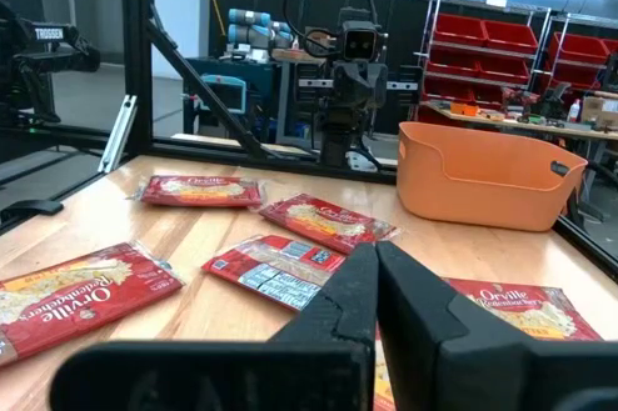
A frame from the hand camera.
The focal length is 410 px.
### To get the tool pointing straight at the red popcorn bag near (3, 319), which way do I go and by how much? Reply in plain English.
About 25.2 cm to the left and 13.8 cm down.

### Approach-axis distance from fingertips to the red popcorn bag near (3, 319), please. Reply in plain English.
Approximately 14.5 cm.

